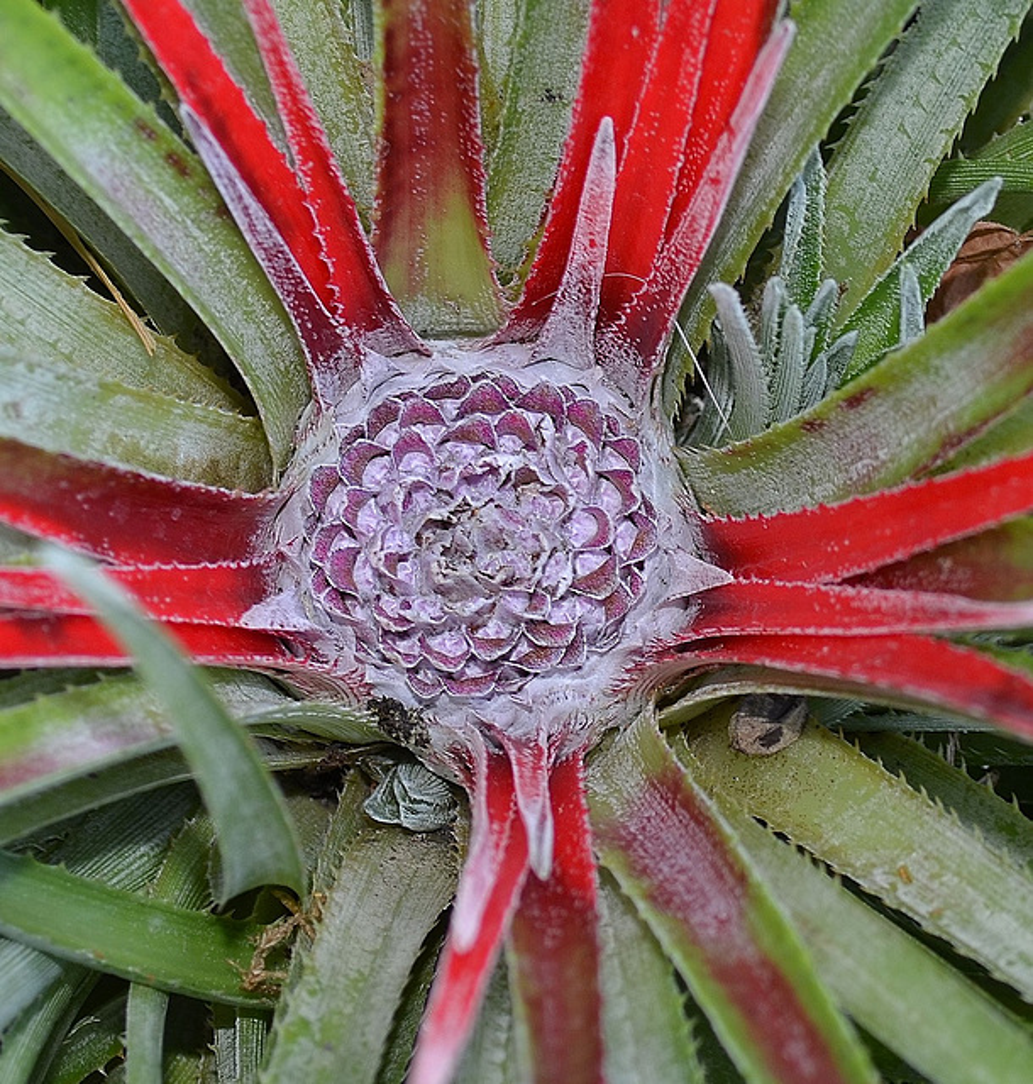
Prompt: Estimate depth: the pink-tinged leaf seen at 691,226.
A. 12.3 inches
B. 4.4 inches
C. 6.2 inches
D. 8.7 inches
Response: A.

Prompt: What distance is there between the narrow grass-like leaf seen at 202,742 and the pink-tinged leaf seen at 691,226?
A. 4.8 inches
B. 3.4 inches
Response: A.

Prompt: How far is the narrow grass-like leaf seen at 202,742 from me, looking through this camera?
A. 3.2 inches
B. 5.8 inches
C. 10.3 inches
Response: C.

